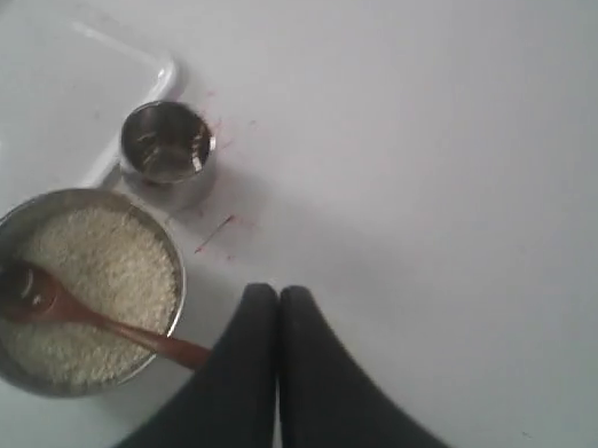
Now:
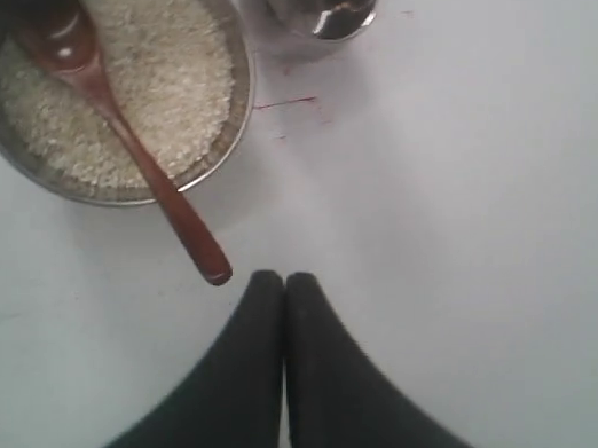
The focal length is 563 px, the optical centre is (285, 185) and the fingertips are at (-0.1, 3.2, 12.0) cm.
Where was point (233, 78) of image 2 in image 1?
[160, 241]
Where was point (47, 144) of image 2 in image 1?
[64, 371]
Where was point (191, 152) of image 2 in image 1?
[165, 308]
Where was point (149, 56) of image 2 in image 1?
[97, 266]
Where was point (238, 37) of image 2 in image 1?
[146, 214]
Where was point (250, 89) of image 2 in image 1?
[170, 238]
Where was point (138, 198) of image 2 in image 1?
[144, 361]
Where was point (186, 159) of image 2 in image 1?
[164, 315]
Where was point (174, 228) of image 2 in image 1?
[175, 361]
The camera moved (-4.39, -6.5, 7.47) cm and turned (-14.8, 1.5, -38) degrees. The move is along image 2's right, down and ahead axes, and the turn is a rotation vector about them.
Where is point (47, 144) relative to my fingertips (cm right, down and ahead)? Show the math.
In image 1: (64, 371)
Lens distortion: small
With the camera's turn undone = (64, 371) rotated by (14.8, -1.5, 38) degrees = (30, 54)
Disparity in y = 54 − 144 = -90 px
Pixels from centre = 54 − 185 = -131 px
Depth = (focal length × move down − pixels from centre × move ahead) ÷ disparity = (563 × (-6.5) − (-131) × 7.47) ÷ (-90) = (-3659.5 − (-978.57)) ÷ (-90) = -2680.93 ÷ (-90) = 29.8 cm
Right of the camera = (x − centre x) × depth ÷ focal length = (47 − 285) × 29.8 ÷ 563 = -12.6 cm
Down from the camera = (y − centre y) × depth ÷ focal length = (144 − 185) × 29.8 ÷ 563 = -2.2 cm
From the fingertips = (right, down, depth) − fingertips = (-12.6, -2.2, 29.8) − (-0.1, 3.2, 12.0) = (-12.5, -5.4, 17.8) cm
Would the fingertips close on that exact spot? no
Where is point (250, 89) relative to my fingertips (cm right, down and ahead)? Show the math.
In image 1: (170, 238)
Lens distortion: small
With the camera's turn undone = (170, 238) rotated by (14.8, -1.5, 38) degrees = (192, 12)
Disparity in y = 12 − 89 = -77 px
Pixels from centre = 12 − 185 = -173 px
Depth = (focal length × move down − pixels from centre × move ahead) ÷ disparity = (563 × (-6.5) − (-173) × 7.47) ÷ (-77) = (-3659.5 − (-1292.31)) ÷ (-77) = -2367.19 ÷ (-77) = 30.7 cm
Right of the camera = (x − centre x) × depth ÷ focal length = (250 − 285) × 30.7 ÷ 563 = -1.9 cm
Down from the camera = (y − centre y) × depth ÷ focal length = (89 − 185) × 30.7 ÷ 563 = -5.2 cm
From the fingertips = (right, down, depth) − fingertips = (-1.9, -5.2, 30.7) − (-0.1, 3.2, 12.0) = (-1.8, -8.4, 18.7) cm
Would the fingertips close on that exact spot? no
